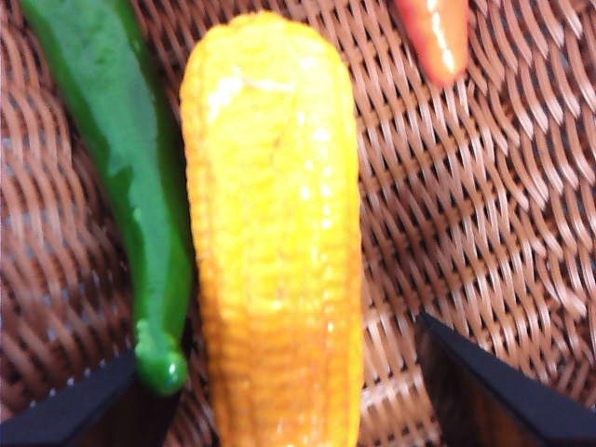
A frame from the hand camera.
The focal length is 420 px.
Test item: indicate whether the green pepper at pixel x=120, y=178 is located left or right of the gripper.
left
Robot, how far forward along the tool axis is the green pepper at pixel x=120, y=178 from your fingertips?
0.7 centimeters
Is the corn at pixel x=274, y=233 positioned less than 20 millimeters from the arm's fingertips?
no
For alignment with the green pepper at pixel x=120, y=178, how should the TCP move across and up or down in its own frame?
left: 5.1 centimeters; up: 4.2 centimeters
